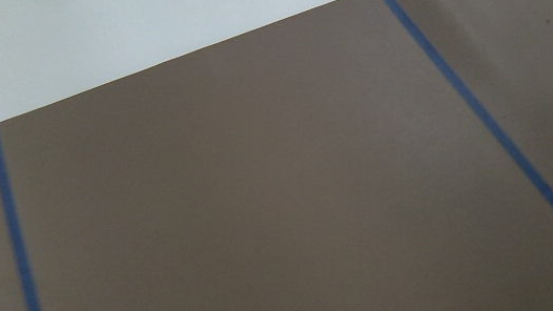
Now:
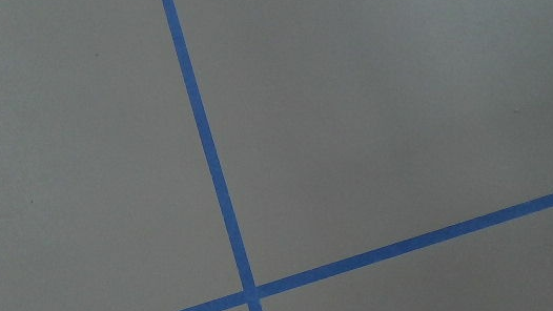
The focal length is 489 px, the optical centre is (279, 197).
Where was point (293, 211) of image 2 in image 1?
out of view
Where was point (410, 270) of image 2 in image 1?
out of view
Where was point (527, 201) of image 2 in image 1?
out of view
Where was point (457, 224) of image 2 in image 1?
out of view
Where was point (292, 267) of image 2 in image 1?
out of view
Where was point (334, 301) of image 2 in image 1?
out of view
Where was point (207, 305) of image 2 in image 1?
out of view
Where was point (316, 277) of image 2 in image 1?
out of view
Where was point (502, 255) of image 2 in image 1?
out of view
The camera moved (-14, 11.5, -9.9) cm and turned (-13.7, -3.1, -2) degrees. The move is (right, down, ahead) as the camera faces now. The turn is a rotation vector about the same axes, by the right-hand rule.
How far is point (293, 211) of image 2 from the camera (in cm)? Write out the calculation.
Match in image 1: out of view, so can't triangulate
Estimated depth ≈ 41.4 cm
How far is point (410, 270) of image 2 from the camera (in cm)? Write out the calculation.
Match in image 1: out of view, so can't triangulate
Estimated depth ≈ 40.1 cm
